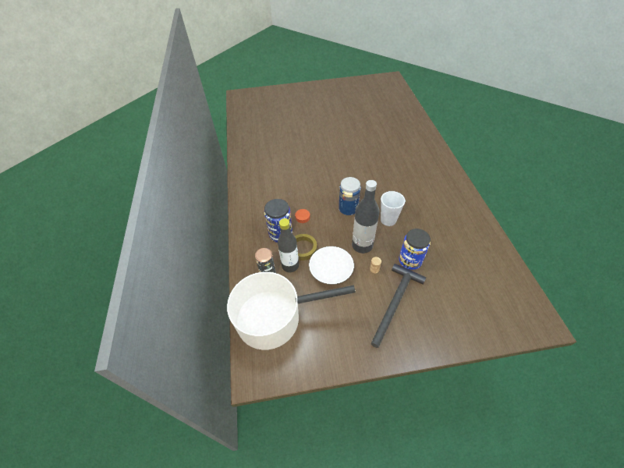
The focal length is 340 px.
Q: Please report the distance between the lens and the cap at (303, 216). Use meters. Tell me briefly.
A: Looks like 1.30 meters.
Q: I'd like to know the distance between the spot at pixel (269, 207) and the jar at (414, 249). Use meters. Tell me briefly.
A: 0.49 meters
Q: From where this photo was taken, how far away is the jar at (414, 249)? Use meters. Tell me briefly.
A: Maybe 1.08 meters.
